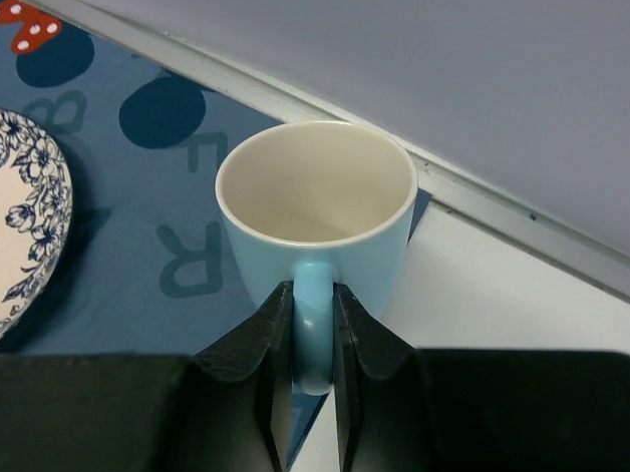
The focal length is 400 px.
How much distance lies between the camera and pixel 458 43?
205 mm

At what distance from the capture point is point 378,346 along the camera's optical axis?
0.275 feet

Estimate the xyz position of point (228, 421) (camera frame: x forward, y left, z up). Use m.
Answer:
(0.051, 0.011, -0.024)

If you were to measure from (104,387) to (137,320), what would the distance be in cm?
25.7

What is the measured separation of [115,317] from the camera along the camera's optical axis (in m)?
0.265

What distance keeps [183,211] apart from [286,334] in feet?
0.704

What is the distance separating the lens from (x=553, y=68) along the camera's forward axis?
189 millimetres

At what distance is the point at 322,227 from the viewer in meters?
0.211

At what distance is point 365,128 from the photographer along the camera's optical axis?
0.178 meters

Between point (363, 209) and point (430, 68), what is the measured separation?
100 millimetres

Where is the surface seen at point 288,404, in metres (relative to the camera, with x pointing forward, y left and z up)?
(0.111, 0.007, -0.047)

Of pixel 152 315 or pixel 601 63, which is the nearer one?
pixel 601 63

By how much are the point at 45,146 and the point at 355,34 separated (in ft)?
0.801

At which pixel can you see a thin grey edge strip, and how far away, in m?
[498, 211], 0.288 m

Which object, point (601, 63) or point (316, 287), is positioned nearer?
point (316, 287)

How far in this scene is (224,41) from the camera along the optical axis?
31.9cm

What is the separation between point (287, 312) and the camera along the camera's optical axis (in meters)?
0.111

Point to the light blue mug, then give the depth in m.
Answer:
(316, 196), 0.202 m

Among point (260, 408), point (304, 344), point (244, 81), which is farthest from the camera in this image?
point (244, 81)
